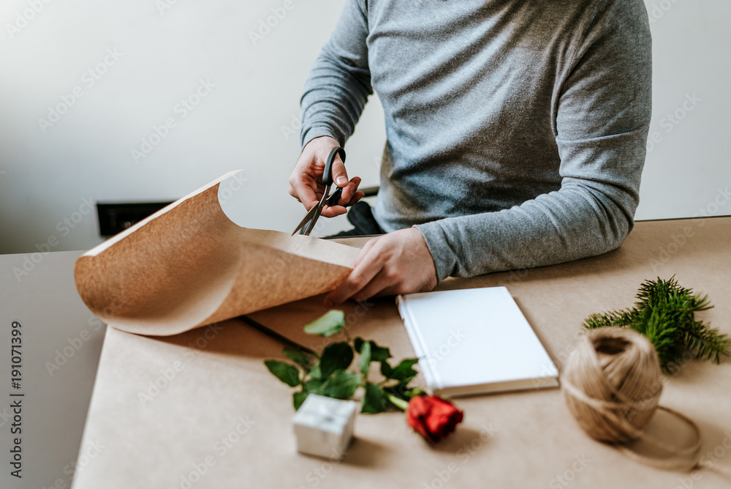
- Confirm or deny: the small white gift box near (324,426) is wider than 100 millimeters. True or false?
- False.
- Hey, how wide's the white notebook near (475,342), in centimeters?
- Roughly 12.8 centimeters.
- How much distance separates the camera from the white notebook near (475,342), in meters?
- Roughly 0.748 meters.
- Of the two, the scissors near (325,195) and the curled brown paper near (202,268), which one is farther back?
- The scissors.
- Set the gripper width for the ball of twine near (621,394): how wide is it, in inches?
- Roughly 3.5 inches.
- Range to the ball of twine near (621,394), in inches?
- Roughly 23.6 inches.
